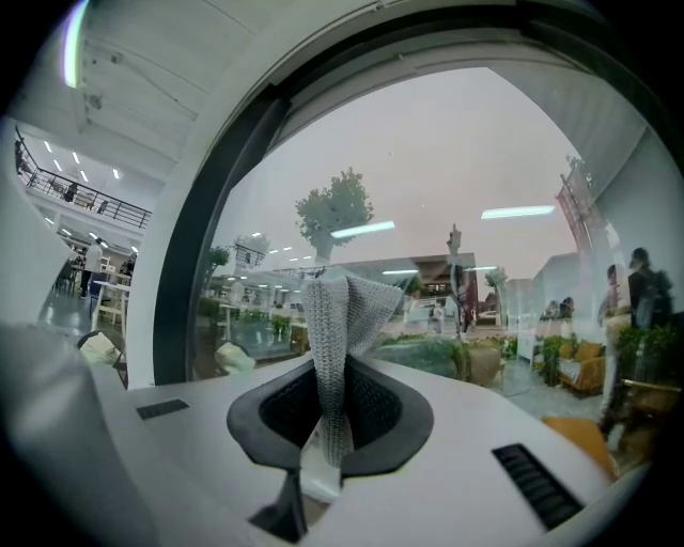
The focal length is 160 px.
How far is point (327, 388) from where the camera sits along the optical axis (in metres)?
0.19

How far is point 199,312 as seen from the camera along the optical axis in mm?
529

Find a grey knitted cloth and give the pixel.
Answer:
[340, 322]
